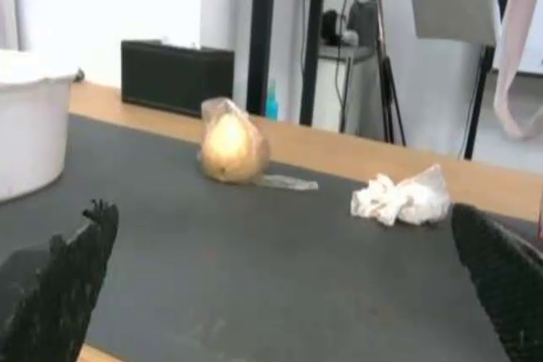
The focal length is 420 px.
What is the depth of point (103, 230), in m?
0.122
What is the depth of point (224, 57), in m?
0.840
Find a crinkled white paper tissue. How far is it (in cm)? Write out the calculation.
Location: (417, 199)
Opposite edges: (350, 208), (446, 191)
Size in pixels = sqrt((446 - 350)^2 + (208 - 191)^2) = 97 px
True size: about 11.4 cm
Distance from the camera = focal length * true size / size in pixels = 420 * 11.4 / 97 = 49.4 cm
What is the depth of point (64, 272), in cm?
9.9
